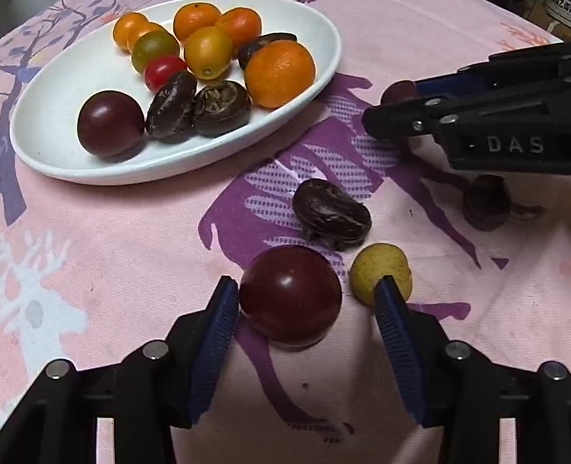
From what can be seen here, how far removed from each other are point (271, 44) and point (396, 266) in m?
0.147

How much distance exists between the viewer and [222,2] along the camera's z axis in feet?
0.922

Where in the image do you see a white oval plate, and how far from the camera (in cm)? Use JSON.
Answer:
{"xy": [49, 124], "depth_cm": 20.8}

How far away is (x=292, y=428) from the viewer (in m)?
0.116

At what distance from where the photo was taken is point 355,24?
11.07 inches

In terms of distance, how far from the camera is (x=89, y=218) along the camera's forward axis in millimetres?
172

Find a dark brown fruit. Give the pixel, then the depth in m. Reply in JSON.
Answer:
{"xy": [331, 214], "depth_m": 0.140}

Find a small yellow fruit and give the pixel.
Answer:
(380, 269)

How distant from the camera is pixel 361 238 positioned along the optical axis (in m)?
0.147

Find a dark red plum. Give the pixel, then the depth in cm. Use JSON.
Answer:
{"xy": [291, 294], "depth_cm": 11.3}

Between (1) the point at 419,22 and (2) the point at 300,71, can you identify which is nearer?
(2) the point at 300,71

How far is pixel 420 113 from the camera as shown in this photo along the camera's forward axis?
0.141m

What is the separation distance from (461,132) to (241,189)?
114 millimetres

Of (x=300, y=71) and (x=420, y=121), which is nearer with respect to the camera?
(x=420, y=121)

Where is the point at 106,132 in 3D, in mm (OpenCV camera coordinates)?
(-100, -52, 165)

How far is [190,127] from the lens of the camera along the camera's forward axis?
193mm

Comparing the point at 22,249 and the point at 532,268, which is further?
the point at 22,249

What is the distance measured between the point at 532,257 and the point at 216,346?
157 mm

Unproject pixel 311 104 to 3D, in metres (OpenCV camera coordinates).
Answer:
(0.016, -0.083, 0.212)

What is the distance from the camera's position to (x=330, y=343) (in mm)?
135

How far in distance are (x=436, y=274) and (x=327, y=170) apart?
0.268ft
